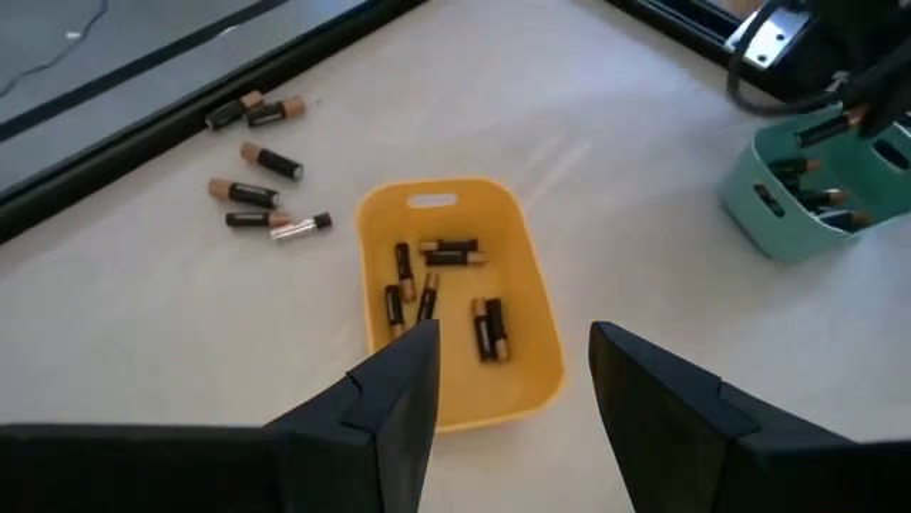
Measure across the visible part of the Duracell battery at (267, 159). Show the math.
Real size ≈ 5.2 cm
Endpoints: (240, 148), (302, 174)
Size in pixels = √((302 − 240)² + (174 − 148)²) = 67 px
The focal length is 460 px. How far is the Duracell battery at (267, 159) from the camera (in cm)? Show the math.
Distance = focal length × real size / size in pixels = 460 × 5.2 / 67 = 35.7 cm
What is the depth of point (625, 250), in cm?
36.3
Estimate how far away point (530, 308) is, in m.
0.287
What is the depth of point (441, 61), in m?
0.449
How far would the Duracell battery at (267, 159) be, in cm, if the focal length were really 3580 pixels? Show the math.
Distance = focal length × real size / size in pixels = 3580 × 5.2 / 67 = 277.9 cm
